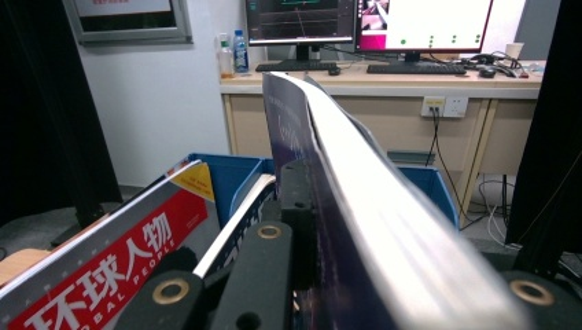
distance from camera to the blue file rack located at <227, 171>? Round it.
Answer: Estimated at 0.3 m.
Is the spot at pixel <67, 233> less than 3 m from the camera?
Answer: yes
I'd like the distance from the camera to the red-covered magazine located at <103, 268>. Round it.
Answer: Close to 0.2 m.
